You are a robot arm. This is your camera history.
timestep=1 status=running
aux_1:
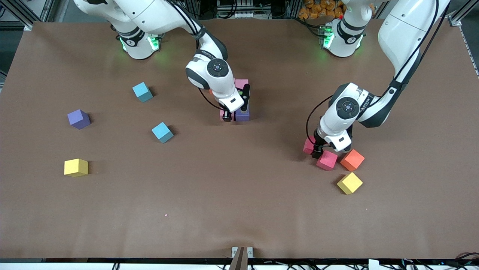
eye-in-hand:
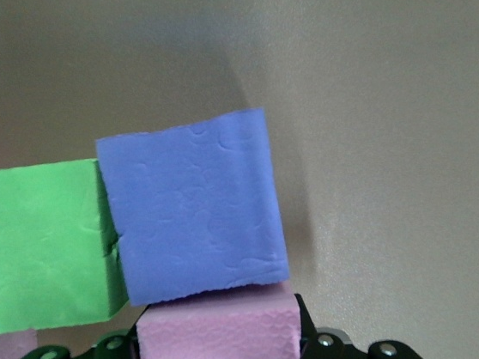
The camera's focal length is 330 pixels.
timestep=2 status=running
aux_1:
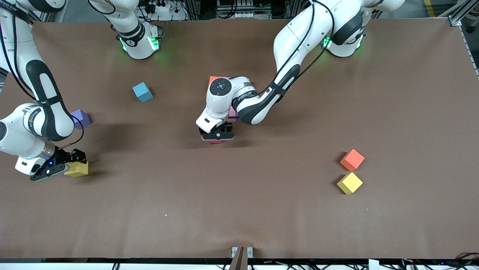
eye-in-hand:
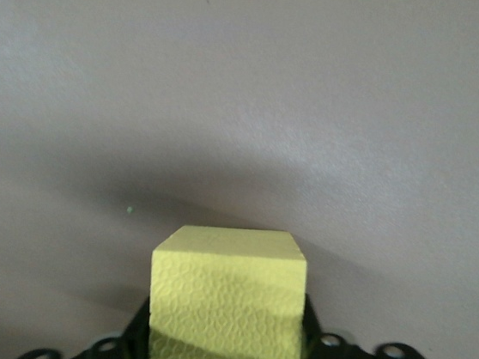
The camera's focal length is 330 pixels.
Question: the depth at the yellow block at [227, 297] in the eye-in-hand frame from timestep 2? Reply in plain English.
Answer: The range from the camera to the yellow block at [227, 297] in the eye-in-hand frame from timestep 2 is 0.121 meters.

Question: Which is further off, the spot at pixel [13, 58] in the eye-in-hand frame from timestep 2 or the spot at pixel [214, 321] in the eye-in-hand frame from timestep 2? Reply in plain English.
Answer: Depth comparison of the spot at pixel [13, 58] in the eye-in-hand frame from timestep 2 and the spot at pixel [214, 321] in the eye-in-hand frame from timestep 2: the farther is the spot at pixel [13, 58] in the eye-in-hand frame from timestep 2.

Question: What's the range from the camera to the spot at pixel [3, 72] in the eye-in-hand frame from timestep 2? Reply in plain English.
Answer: Seen from the camera, the spot at pixel [3, 72] in the eye-in-hand frame from timestep 2 lies at a depth of 0.189 meters.

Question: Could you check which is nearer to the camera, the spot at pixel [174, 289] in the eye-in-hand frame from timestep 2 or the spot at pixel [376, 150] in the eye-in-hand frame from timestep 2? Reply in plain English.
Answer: Looking at the spot at pixel [174, 289] in the eye-in-hand frame from timestep 2 and the spot at pixel [376, 150] in the eye-in-hand frame from timestep 2, the camera sits closer to the spot at pixel [174, 289] in the eye-in-hand frame from timestep 2.

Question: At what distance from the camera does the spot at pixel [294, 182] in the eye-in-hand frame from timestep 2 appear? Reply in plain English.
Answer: From where the picture was taken, the spot at pixel [294, 182] in the eye-in-hand frame from timestep 2 is about 0.184 meters away.

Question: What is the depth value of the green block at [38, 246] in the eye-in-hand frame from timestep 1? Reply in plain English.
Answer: The depth of the green block at [38, 246] in the eye-in-hand frame from timestep 1 is 0.111 meters.

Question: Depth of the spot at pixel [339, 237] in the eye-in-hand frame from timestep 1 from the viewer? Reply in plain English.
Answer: The spot at pixel [339, 237] in the eye-in-hand frame from timestep 1 appears at a camera distance of 0.175 meters.

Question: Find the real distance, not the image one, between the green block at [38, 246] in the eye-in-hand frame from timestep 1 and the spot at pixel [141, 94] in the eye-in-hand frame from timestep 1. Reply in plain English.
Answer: The direct distance between the green block at [38, 246] in the eye-in-hand frame from timestep 1 and the spot at pixel [141, 94] in the eye-in-hand frame from timestep 1 works out to 0.095 meters.

